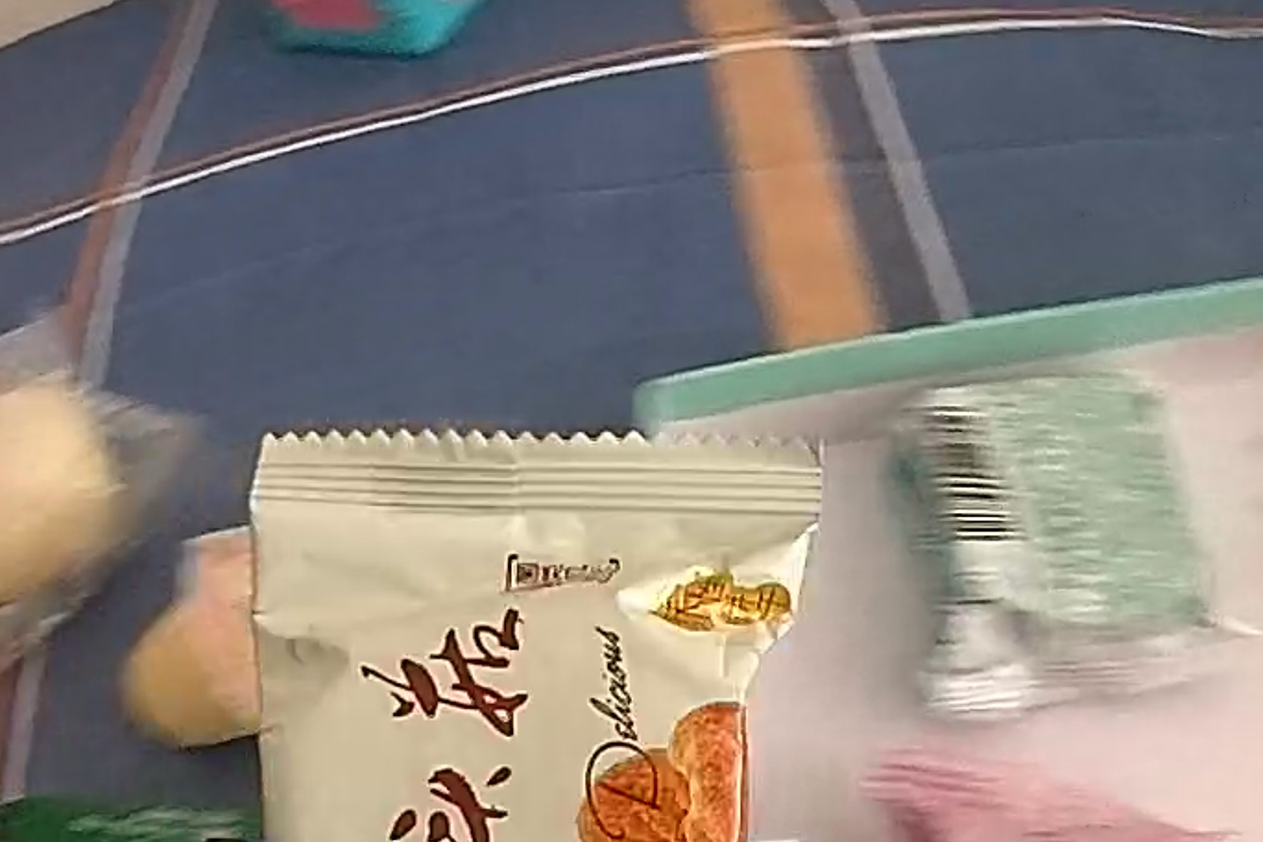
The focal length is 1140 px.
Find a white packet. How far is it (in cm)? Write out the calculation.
Location: (514, 636)
Endpoints: (265, 811), (744, 836)
Apparent size = sqrt((744 - 265)^2 + (836 - 811)^2) = 480 px
Actual size: about 4.9 cm
Depth = focal length * actual size / apparent size = 1140 * 4.9 / 480 = 11.6 cm
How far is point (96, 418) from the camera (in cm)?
24.7
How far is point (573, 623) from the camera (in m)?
0.116
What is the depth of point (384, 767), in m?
0.115
